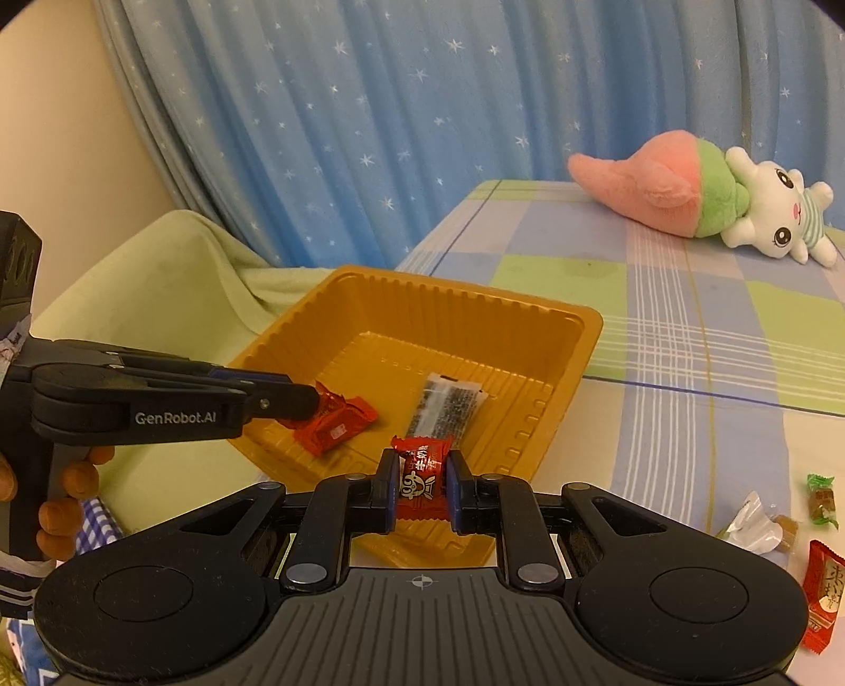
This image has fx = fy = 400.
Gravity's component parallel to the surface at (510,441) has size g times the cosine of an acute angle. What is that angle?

87°

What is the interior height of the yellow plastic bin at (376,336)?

6.5 cm

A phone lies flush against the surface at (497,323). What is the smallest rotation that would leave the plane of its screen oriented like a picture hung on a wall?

17°

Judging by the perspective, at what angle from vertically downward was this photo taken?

50°

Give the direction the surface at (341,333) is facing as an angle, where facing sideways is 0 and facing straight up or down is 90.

17°

